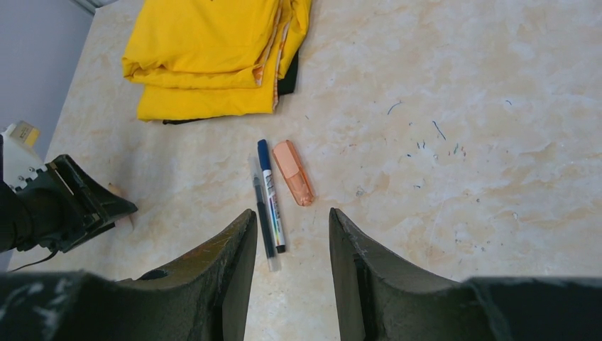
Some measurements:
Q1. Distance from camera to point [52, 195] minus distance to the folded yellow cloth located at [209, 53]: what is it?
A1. about -83 millimetres

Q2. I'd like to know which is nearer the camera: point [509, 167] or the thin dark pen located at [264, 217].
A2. point [509, 167]

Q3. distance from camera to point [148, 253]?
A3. about 425 millimetres

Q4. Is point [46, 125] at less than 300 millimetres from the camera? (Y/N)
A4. N

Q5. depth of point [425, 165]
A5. about 306 millimetres

